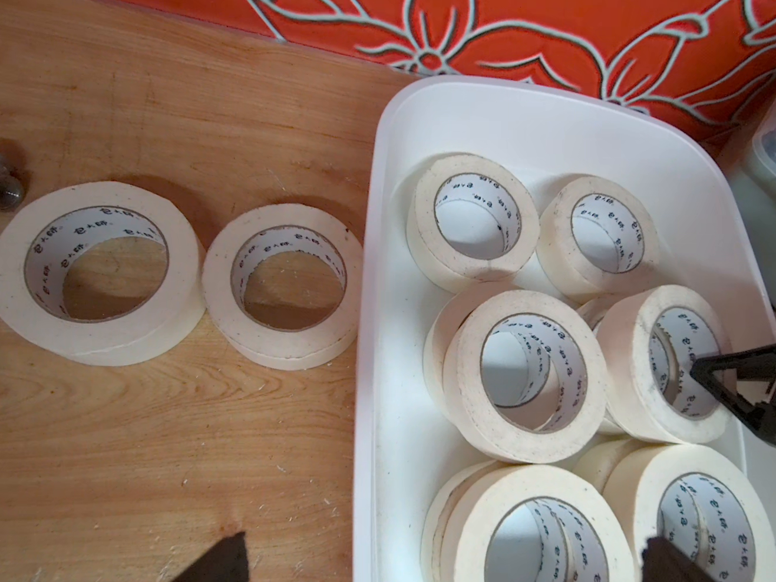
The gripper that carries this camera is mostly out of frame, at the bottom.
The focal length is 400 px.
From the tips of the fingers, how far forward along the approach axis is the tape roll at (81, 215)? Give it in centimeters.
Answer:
21.4 cm.
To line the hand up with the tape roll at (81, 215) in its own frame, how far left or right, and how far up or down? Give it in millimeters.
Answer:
Left: 245 mm and up: 32 mm.
